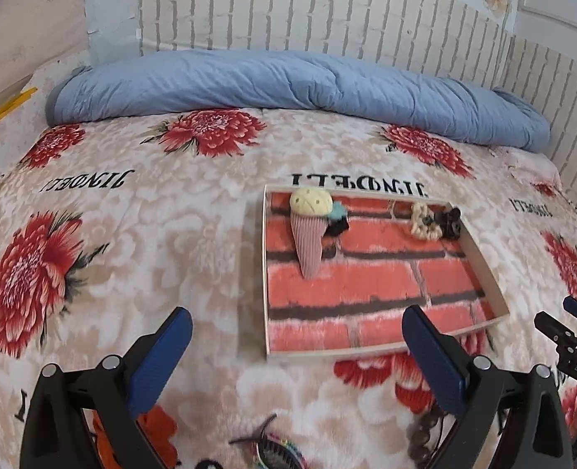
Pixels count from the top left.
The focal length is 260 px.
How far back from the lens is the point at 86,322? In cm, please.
Roughly 21.7 cm.
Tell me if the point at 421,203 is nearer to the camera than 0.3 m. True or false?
False
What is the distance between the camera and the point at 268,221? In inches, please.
It's roughly 14.0 in from the lens.
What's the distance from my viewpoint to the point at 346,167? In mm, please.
Somewhere near 481 mm.
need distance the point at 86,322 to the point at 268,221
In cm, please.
Straight line: 27.8 cm.
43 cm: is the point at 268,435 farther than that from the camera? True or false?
False
